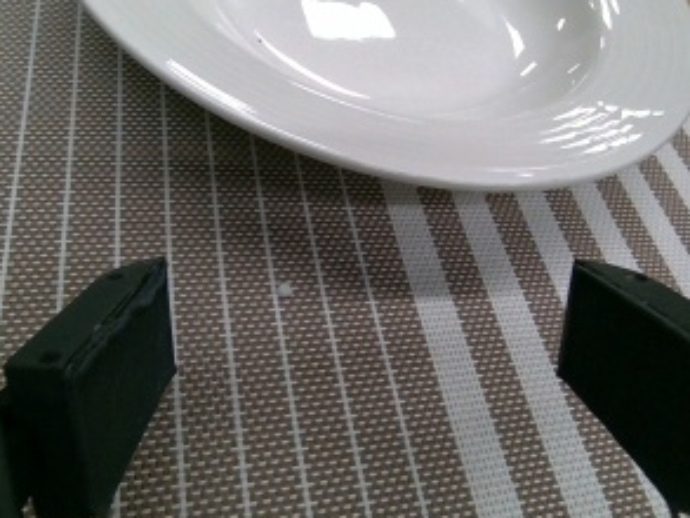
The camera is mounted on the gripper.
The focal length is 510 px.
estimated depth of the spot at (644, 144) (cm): 14
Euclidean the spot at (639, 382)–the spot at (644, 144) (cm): 9
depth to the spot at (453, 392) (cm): 13
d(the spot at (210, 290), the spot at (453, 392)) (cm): 7
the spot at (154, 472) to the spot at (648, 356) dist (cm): 9
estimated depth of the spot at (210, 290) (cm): 13
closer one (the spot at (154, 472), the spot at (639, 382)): spot at (639, 382)
